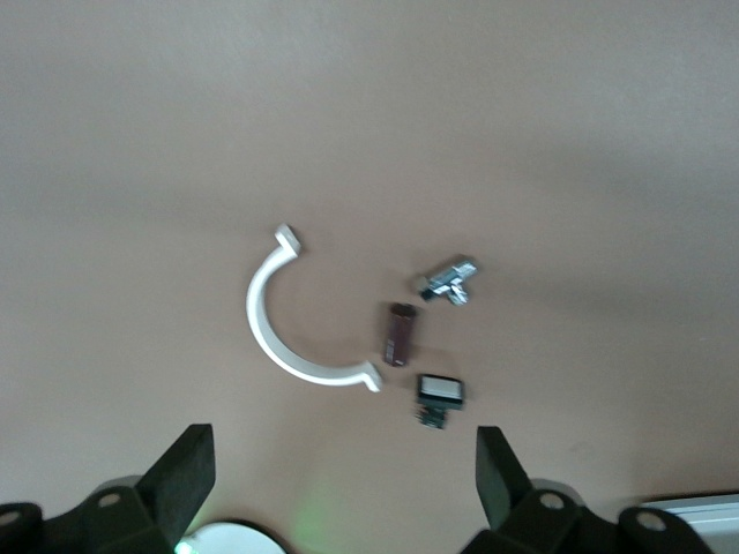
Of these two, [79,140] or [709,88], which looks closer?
[709,88]

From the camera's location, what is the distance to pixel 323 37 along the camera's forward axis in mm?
375

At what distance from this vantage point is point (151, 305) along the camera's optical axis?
49.8 centimetres

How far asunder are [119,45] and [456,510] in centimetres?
63.2

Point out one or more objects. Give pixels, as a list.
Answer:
- white half-ring clamp [268, 338]

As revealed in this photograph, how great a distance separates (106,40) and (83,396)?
41.9 centimetres

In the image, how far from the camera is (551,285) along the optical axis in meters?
0.441

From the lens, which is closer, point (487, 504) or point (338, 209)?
point (487, 504)

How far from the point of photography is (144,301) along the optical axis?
497 mm

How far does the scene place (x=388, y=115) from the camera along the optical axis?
0.394 meters

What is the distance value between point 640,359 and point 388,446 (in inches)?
11.67

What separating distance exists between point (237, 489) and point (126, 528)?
56.7 cm

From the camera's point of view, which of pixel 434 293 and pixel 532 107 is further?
pixel 434 293

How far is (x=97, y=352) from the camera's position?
20.98 inches

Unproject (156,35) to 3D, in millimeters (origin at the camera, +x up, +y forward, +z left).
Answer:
(216, 388, 189)

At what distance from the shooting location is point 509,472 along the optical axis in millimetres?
120

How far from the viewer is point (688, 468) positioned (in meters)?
0.512

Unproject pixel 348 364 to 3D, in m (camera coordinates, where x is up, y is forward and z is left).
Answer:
(-0.092, 0.501, 0.028)
